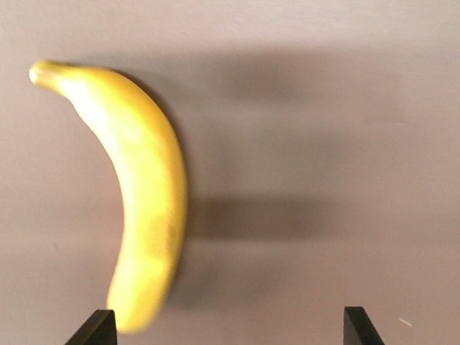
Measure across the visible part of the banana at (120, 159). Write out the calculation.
Physical size ≈ 15.6 cm
Edges: (89, 67), (167, 294)
Size in pixels = √((167 - 89)² + (294 - 67)²) = 240 px
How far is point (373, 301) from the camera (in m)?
0.282
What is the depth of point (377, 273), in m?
0.274
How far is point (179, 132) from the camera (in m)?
0.249
